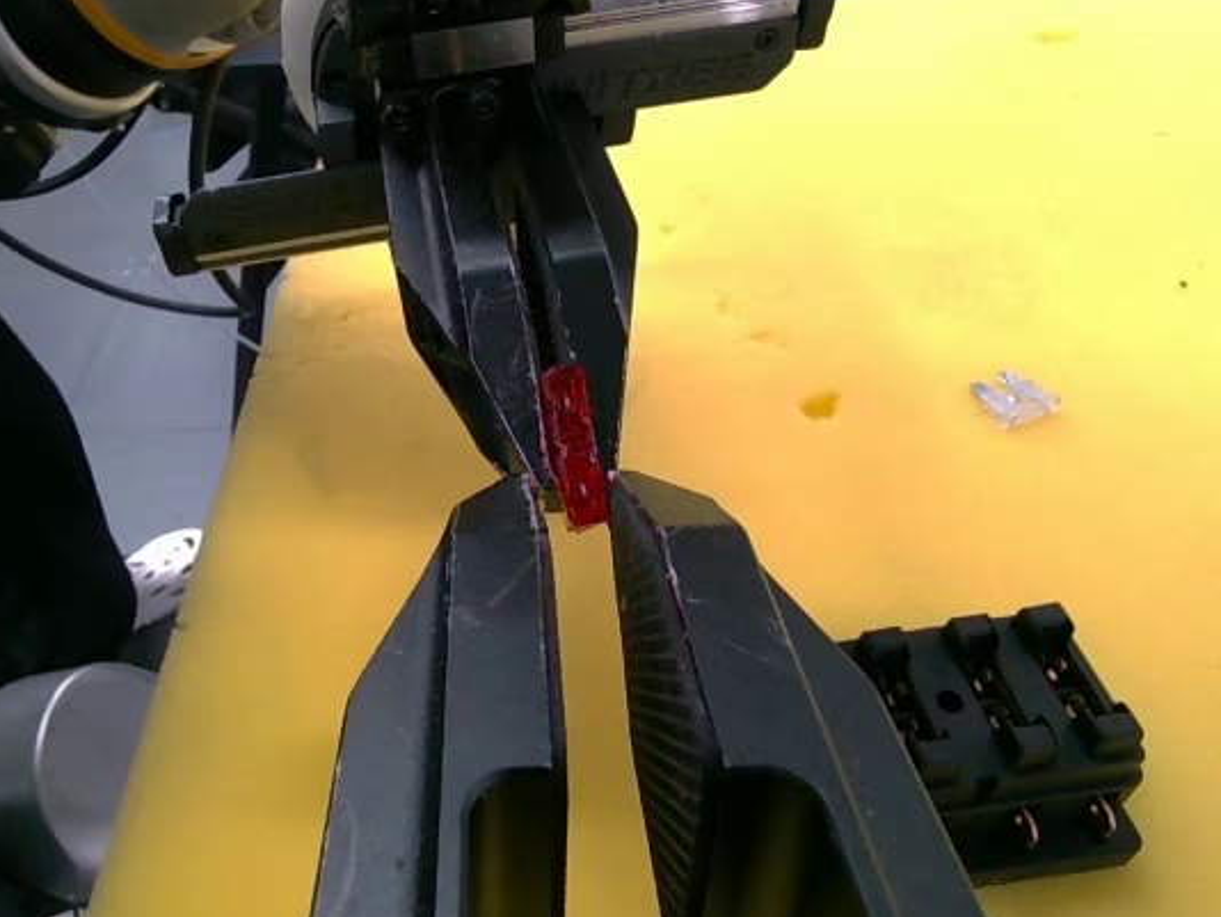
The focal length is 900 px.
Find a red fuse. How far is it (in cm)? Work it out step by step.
Location: (572, 451)
Opposite edges: (556, 366), (589, 525)
Size in pixels = √((589 − 556)² + (525 − 366)²) = 162 px
True size ≈ 2.0 cm
Distance = focal length × true size / size in pixels = 900 × 2.0 / 162 = 11.1 cm
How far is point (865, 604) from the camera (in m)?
0.215
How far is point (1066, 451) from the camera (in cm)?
24.0
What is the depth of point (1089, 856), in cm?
16.6
